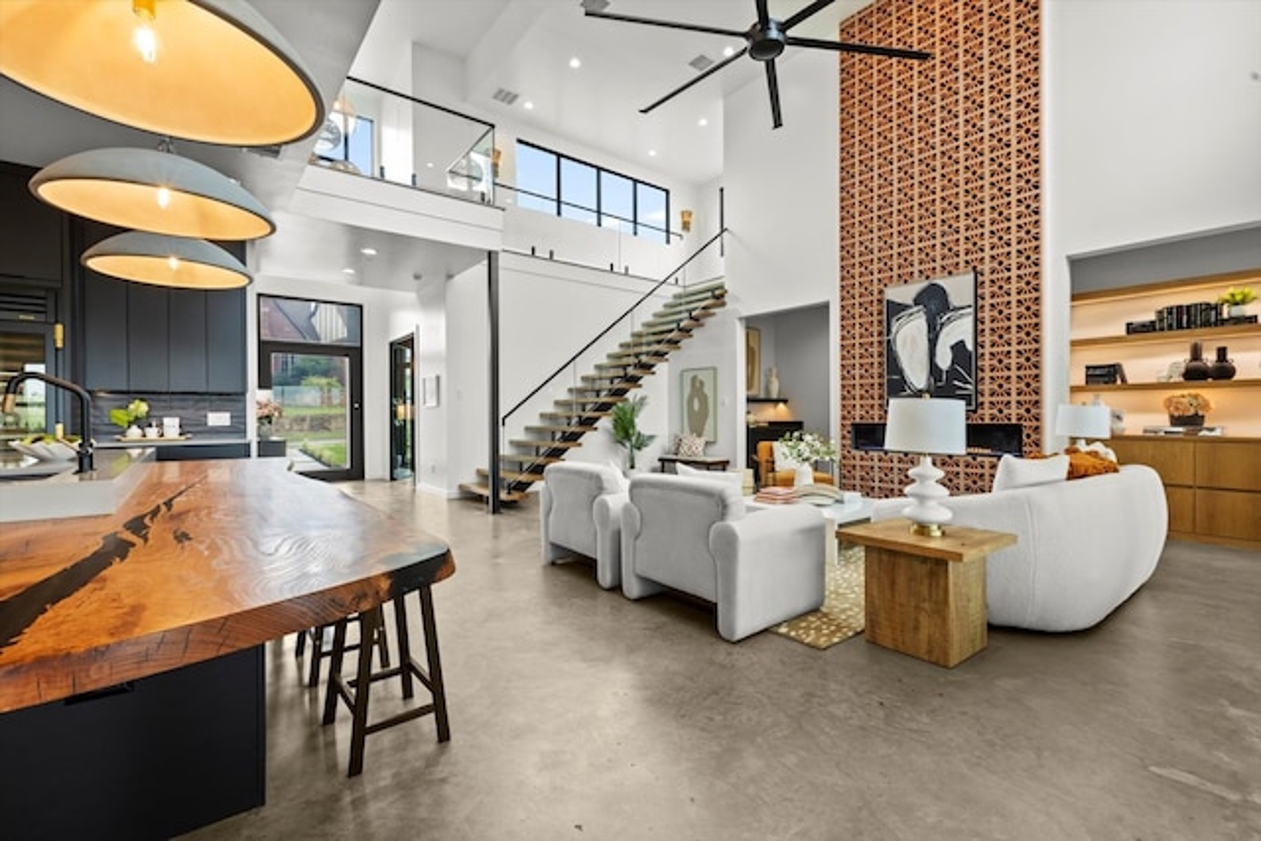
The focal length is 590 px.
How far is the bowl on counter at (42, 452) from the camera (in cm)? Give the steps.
Edge pixels: (13, 449), (75, 450)
Real span ≈ 22.6 cm
Span in the image = sqrt((75 - 13)^2 + (450 - 449)^2) = 62 px
Depth = focal length * real span / span in the image = 590 * 22.6 / 62 = 215.1 cm
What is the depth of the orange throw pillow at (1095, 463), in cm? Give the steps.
Edge pixels: (1067, 470), (1118, 465)
Real span ≈ 31.9 cm
Span in the image = sqrt((1118 - 1067)^2 + (470 - 465)^2) = 51 px
Depth = focal length * real span / span in the image = 590 * 31.9 / 51 = 369.0 cm
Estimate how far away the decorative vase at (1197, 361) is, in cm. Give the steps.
Edge pixels: (1198, 340), (1194, 381)
Real span ≈ 36.5 cm
Span in the image = sqrt((1198 - 1194)^2 + (381 - 340)^2) = 41 px
Depth = focal length * real span / span in the image = 590 * 36.5 / 41 = 525.2 cm
